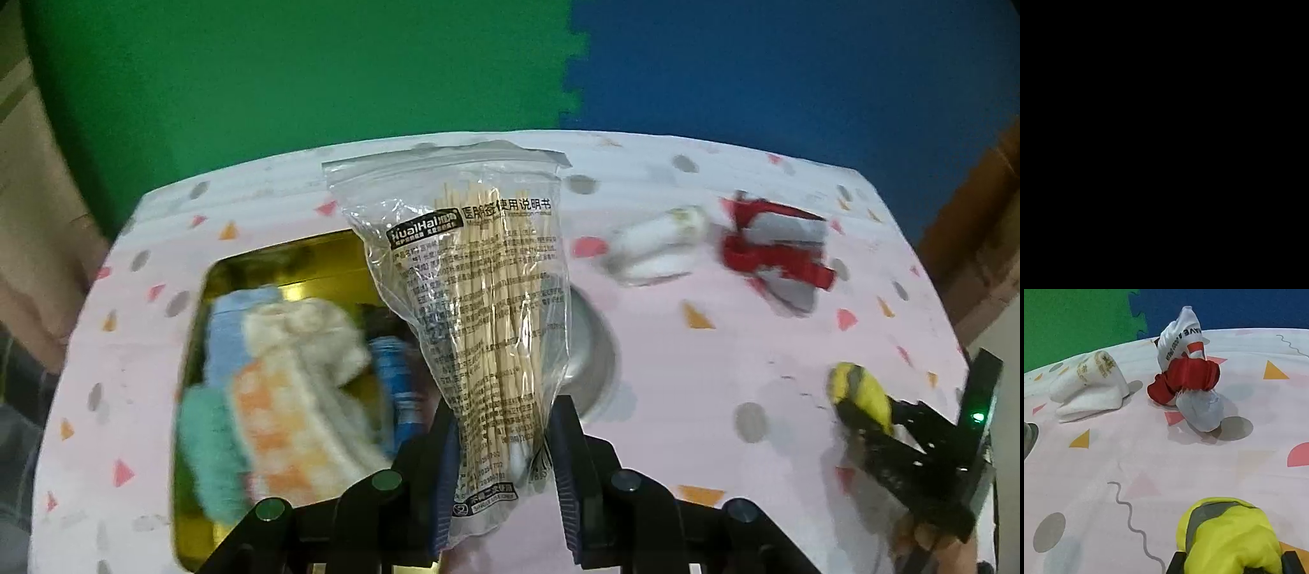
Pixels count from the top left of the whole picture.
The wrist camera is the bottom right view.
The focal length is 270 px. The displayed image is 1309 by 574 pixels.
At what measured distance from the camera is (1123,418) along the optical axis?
0.25 m

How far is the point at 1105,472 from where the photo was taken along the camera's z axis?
0.20 meters

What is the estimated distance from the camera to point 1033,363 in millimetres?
556

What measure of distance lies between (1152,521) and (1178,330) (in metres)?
0.12

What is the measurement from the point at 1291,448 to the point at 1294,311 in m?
0.28

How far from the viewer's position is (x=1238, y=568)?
3.09 inches

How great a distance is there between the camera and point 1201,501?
12.4 centimetres

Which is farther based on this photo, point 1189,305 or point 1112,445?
point 1189,305

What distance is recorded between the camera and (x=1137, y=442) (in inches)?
8.46

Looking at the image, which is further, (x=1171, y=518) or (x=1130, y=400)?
(x=1130, y=400)

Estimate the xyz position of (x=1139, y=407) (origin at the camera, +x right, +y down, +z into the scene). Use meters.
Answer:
(-0.026, -0.024, 0.260)

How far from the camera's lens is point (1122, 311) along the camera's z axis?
17.38 inches

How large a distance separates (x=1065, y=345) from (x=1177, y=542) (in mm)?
498

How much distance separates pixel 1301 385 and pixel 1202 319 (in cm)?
23.3

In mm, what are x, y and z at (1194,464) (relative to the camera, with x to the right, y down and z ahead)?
(19, 22, 177)

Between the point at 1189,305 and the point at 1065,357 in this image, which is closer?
the point at 1189,305

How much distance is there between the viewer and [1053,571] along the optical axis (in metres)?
0.14
